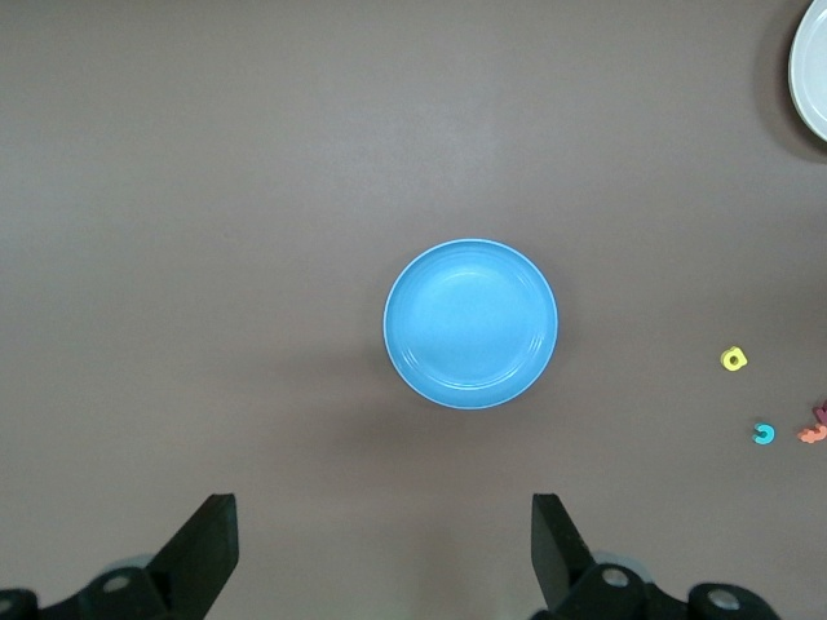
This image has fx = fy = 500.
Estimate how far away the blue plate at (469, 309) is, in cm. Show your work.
Real size ≈ 19.6 cm
Opposite edges: (384, 324), (557, 324)
Apparent size = 557 − 384 = 173 px
Depth = focal length × real size ÷ apparent size = 500 × 19.6 ÷ 173 = 56.6 cm
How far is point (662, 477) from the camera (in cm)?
62.1
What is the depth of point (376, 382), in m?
0.61
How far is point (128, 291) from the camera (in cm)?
59.5
